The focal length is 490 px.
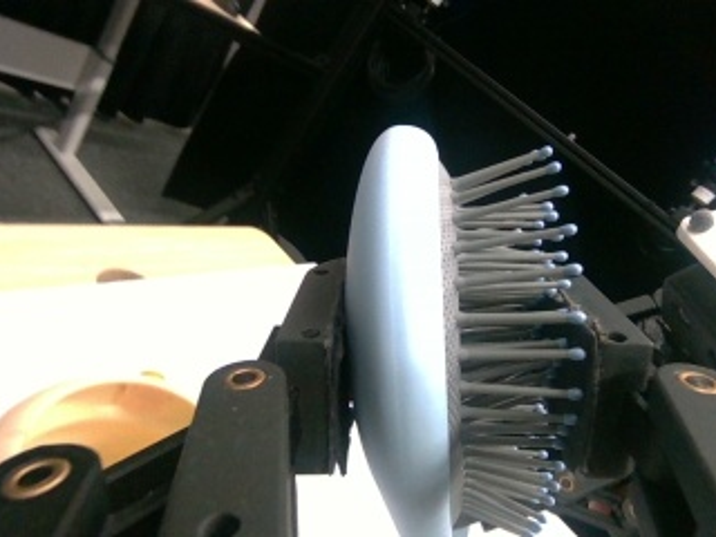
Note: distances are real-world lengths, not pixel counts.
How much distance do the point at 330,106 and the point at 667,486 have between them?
1502mm

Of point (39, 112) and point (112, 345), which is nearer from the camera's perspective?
point (112, 345)

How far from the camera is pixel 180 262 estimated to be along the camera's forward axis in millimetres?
521

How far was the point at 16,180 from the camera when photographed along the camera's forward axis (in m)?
1.475

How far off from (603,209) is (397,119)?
0.630 m

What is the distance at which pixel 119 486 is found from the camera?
6.4 cm

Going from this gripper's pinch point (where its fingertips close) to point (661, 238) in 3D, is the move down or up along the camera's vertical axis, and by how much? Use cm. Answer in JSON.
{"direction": "up", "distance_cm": 7.9}

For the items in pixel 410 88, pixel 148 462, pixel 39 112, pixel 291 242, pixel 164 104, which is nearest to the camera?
pixel 148 462

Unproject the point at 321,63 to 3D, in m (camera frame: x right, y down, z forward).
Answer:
(-0.104, -0.594, 1.418)

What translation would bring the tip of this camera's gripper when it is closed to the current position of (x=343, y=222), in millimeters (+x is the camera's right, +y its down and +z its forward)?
(-61, -152, 1430)

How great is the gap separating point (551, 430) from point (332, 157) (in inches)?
59.63

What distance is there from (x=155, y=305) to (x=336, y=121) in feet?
3.976

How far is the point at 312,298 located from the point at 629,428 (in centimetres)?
5.9

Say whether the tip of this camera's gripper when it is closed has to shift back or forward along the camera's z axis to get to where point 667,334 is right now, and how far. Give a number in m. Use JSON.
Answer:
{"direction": "forward", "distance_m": 0.050}

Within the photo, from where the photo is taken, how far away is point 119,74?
1.937 metres

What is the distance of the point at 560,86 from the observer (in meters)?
1.175

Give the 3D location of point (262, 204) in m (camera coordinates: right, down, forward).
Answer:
(-0.300, -0.205, 1.586)

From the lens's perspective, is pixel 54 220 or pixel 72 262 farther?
pixel 54 220

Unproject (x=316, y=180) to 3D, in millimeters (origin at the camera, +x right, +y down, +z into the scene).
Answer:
(-129, -285, 1581)

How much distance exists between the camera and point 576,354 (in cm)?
7.7

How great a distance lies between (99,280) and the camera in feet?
1.434

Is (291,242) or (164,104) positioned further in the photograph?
(164,104)

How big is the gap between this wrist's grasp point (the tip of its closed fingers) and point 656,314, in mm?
110

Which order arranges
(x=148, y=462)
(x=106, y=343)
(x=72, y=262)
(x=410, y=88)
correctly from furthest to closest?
(x=410, y=88) > (x=72, y=262) > (x=106, y=343) > (x=148, y=462)

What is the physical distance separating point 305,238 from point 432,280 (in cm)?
156.5

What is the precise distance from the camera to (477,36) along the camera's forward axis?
1284mm

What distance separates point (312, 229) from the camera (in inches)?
63.34
